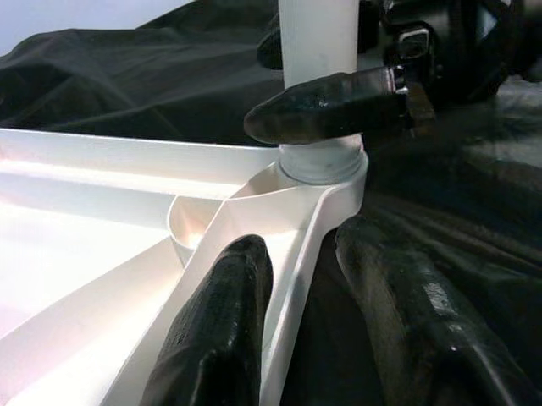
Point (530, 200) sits 7.9 inches from the camera.
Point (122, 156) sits 9.7 inches from the camera.
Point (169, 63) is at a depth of 15.4 inches.
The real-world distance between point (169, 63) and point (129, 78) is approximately 1.9 inches.
